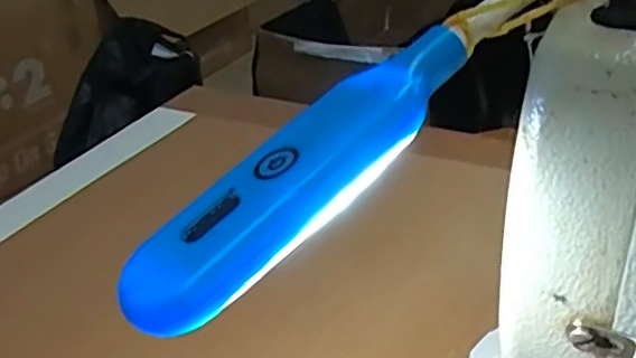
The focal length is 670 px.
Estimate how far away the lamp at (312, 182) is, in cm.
15.1
